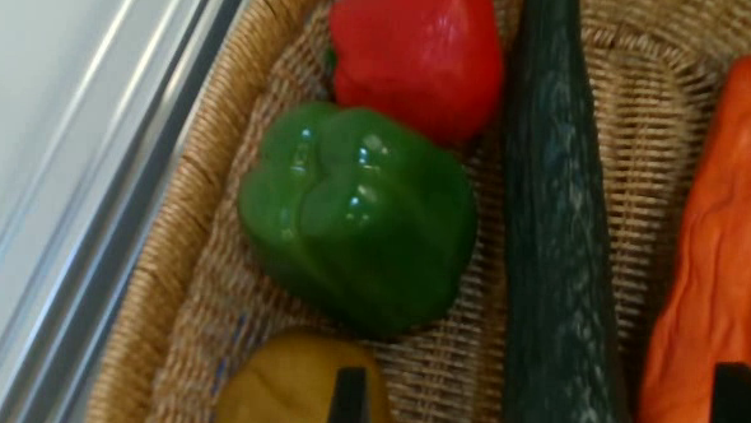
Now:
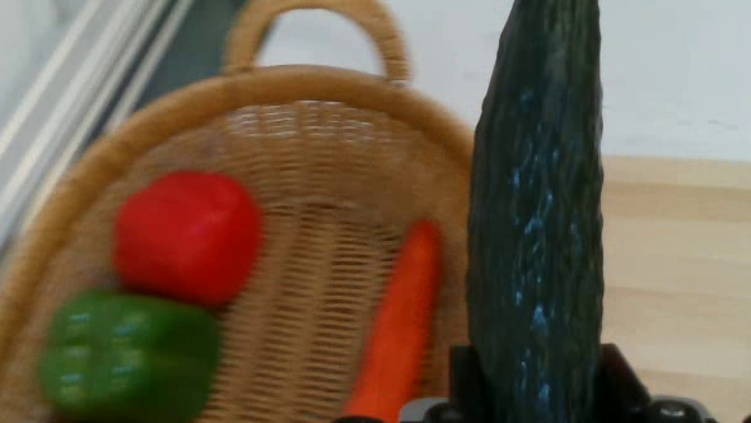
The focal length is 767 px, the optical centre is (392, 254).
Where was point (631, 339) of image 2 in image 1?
out of view
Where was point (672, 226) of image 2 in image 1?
out of view
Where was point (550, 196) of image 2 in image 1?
out of view
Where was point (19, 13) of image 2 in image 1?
out of view
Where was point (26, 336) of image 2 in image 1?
[218, 218]
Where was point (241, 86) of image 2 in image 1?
out of view
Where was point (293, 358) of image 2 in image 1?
hidden
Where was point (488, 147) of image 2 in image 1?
moved
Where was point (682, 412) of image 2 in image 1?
on the gripper
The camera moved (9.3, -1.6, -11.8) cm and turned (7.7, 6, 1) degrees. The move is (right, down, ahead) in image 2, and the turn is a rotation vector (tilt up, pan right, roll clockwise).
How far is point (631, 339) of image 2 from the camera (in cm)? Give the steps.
Match in image 1: out of view, so can't triangulate
Estimated depth ~ 41.5 cm
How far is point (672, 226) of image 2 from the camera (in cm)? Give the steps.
Match in image 1: out of view, so can't triangulate
Estimated depth ~ 44.7 cm
